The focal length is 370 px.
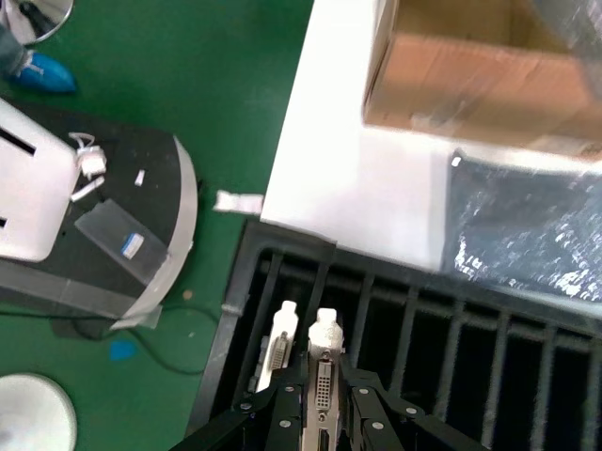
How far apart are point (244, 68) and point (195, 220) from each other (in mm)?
574

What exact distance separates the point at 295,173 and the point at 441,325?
245 mm

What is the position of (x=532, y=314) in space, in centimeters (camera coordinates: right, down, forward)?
(18.4, 6.9, 29.3)

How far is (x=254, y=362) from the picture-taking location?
29.4 cm

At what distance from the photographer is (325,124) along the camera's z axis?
0.47 metres

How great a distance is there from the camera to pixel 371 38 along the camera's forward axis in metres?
0.50

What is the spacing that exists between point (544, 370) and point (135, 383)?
1.08 metres

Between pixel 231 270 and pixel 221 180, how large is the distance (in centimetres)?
93.9

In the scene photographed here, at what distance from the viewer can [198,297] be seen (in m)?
1.11

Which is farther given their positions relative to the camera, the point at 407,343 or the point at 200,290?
the point at 200,290

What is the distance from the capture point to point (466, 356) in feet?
1.11

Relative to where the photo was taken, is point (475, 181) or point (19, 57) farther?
point (19, 57)

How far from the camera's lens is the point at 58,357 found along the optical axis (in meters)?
1.08

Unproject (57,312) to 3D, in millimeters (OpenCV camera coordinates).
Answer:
(-567, 196, 843)

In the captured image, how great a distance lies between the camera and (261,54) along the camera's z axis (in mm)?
1272

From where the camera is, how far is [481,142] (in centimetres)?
46.5

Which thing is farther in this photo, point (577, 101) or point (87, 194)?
point (87, 194)

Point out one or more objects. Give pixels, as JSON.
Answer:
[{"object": "bracket", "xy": [322, 363]}]
